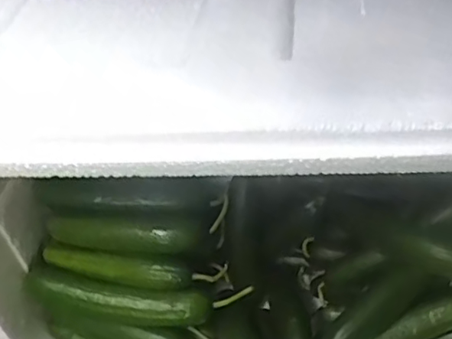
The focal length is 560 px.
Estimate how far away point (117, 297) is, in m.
0.46
